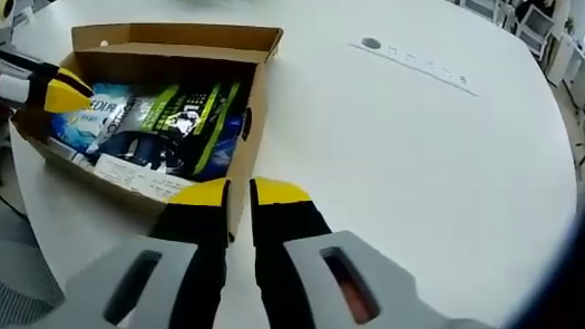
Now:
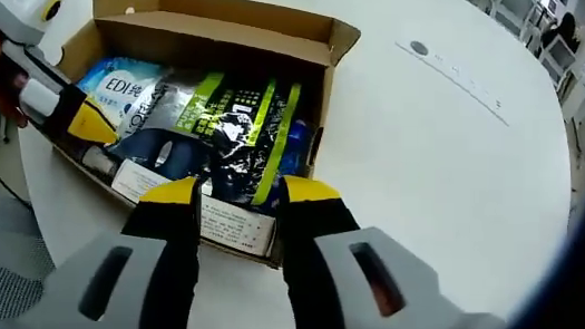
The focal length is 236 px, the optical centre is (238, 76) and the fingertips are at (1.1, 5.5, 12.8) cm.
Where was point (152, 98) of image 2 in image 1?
[124, 110]
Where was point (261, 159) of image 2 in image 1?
[205, 143]
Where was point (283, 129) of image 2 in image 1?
[221, 117]
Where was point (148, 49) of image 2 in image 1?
[120, 73]
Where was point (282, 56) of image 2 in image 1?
[221, 61]
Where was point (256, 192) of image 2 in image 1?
[197, 164]
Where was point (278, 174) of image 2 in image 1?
[216, 153]
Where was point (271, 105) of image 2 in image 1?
[214, 102]
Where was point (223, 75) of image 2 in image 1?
[178, 85]
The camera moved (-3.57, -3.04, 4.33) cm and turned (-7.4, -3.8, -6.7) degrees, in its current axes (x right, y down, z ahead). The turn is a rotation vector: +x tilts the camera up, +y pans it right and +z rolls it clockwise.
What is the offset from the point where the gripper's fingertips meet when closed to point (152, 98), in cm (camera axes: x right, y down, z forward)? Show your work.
Match in image 1: (124, 110)
Lens distortion: small
With the camera's turn undone = (124, 110) rotated by (7.4, 3.8, 6.7) degrees = (142, 67)
Disparity in y = 67 - 98 = -31 px
Pixels from centre = 67 - 76 = -9 px
Depth = (focal length · move down - pixels from centre · move ahead) / disparity = (236 · (-3.04) - (-9) · 4.33) / (-31) = (-717.44 - (-38.97)) / (-31) = -678.47 / (-31) = 21.9 cm
Right of the camera ≈ -8.4 cm
Down from the camera ≈ 2.2 cm
Offset = (right, down, depth) - fingertips = (-8.4, 2.2, 21.9) - (1.1, 5.5, 12.8) = (-9.5, -3.3, 9.1) cm
Between the fingers? no
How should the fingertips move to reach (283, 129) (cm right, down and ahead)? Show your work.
Match in image 1: (221, 117)
Lens distortion: small
With the camera's turn undone = (221, 117) rotated by (7.4, 3.8, 6.7) degrees = (234, 85)
Disparity in x = 234 - 283 = -49 px
Pixels from centre = 234 - 238 = -4 px
Depth = (focal length · move right - pixels from centre · move ahead) / disparity = (236 · (-3.57) - (-4) · 4.33) / (-49) = (-842.52 - (-17.32)) / (-49) = -825.2 / (-49) = 16.8 cm
Right of the camera ≈ 3.4 cm
Down from the camera ≈ 4.0 cm
Offset = (right, down, depth) - fingertips = (3.4, 4.0, 16.8) - (1.1, 5.5, 12.8) = (2.3, -1.5, 4.0) cm
Between the fingers? no
